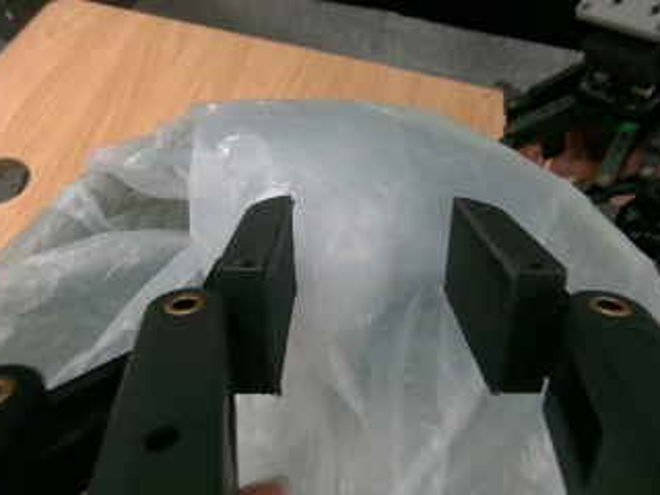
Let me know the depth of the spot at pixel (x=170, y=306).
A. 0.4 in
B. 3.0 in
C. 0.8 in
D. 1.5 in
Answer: B
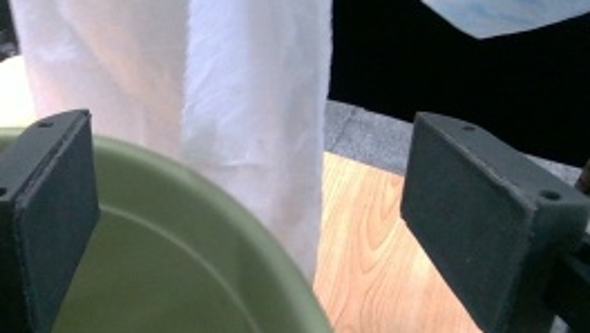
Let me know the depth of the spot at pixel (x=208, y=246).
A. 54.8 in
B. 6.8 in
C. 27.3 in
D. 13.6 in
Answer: B
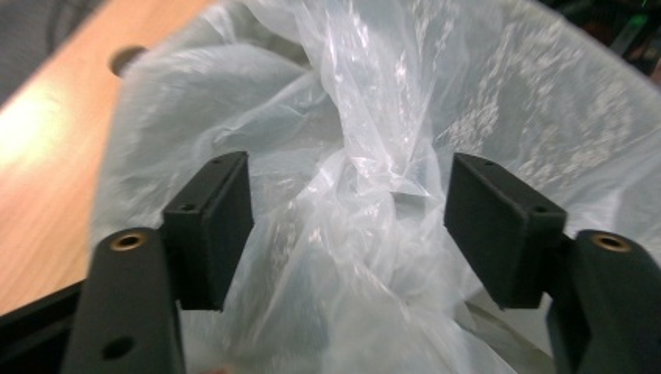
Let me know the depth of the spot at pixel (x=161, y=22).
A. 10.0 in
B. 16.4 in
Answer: B
